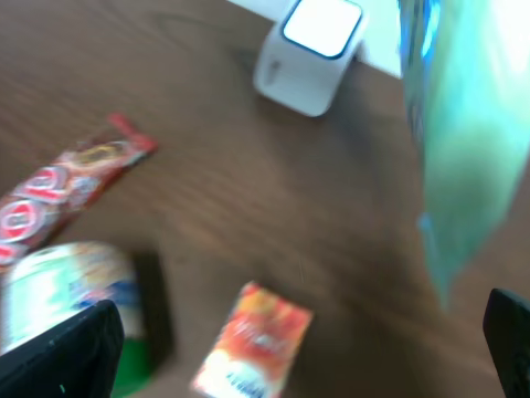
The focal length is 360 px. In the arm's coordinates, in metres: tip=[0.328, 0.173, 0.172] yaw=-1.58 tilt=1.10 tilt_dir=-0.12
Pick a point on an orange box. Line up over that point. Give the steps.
Orange box: pixel (244, 372)
Where the gripper would land: below the picture
Offset right in the picture ~ 0.000 m
Offset up in the picture ~ 0.018 m
Picture right, in the arm's axes = (cos(yaw), sin(yaw)) = (cos(-1.58), sin(-1.58)) = (-0.009, -1.000)
Picture up, in the arm's axes = (-sin(yaw), cos(yaw)) = (1.000, -0.009)
Move = offset right * picture right + offset up * picture up = 0.000 * (-0.009, -1.000) + 0.018 * (1.000, -0.009) = (0.018, 0.000) m
Goal = tip + move = (0.328, 0.173) + (0.018, 0.000) = (0.346, 0.173) m
Length of the move = sqrt(0.018**2 + 0.000**2) = 0.018 m
Already lined up (within 0.02 m)? 0.018 < 0.02, so yes
